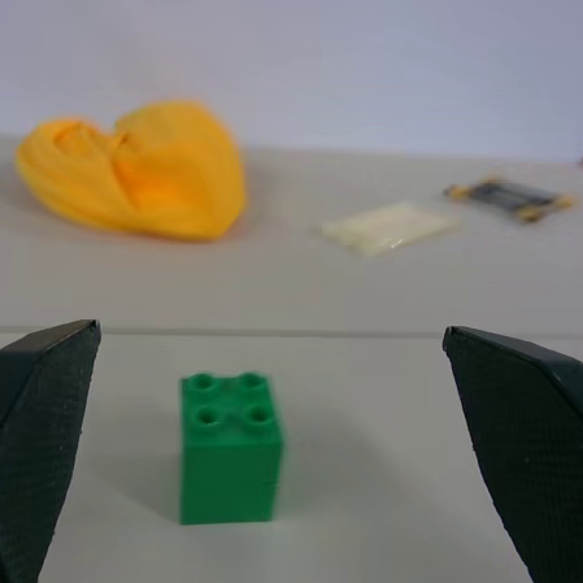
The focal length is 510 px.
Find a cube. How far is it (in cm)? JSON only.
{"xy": [233, 444], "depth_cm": 14.9}
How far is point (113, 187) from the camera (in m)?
0.36
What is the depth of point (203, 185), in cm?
35.7
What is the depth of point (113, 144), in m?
0.39
